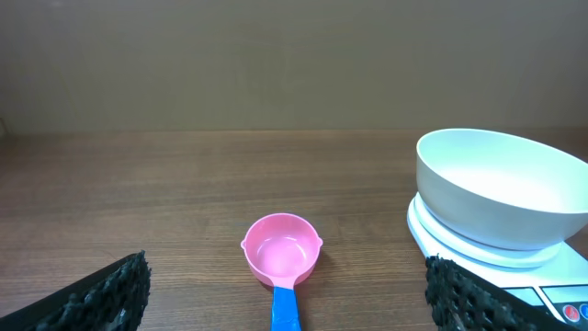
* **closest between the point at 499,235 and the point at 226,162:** point at 499,235
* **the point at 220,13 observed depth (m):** 0.512
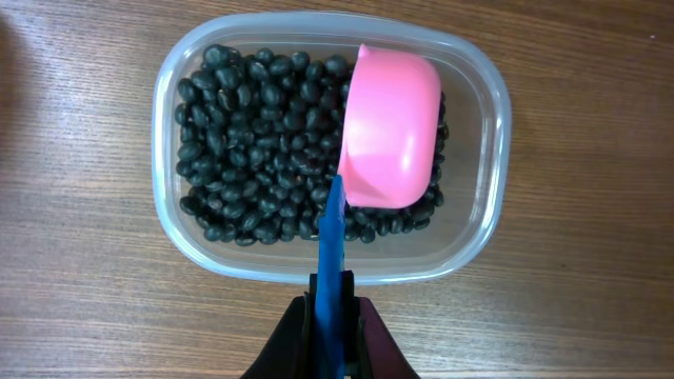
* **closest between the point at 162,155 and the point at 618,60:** point at 162,155
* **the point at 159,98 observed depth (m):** 0.140
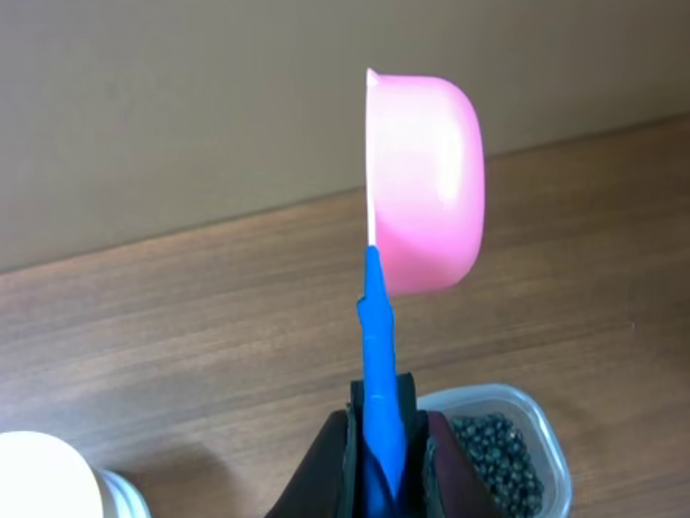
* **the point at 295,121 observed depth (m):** 0.520
